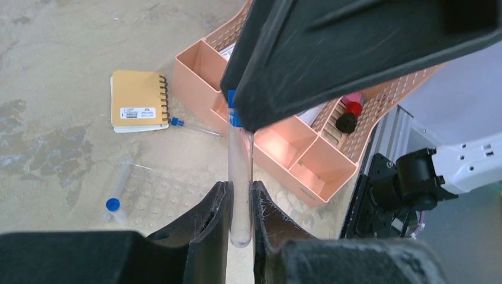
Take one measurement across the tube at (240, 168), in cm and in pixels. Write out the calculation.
Real size ≈ 1.2 cm
Opposite edges: (228, 168), (252, 168)
Size in pixels = 252 − 228 = 24 px
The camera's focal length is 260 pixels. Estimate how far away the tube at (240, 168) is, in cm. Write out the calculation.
Depth = focal length × real size ÷ size in pixels = 260 × 1.2 ÷ 24 = 13.0 cm
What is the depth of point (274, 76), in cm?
7.7
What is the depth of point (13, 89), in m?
0.35
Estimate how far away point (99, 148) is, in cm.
36.1
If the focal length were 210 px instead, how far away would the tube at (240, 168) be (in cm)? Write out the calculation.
Depth = focal length × real size ÷ size in pixels = 210 × 1.2 ÷ 24 = 10.5 cm
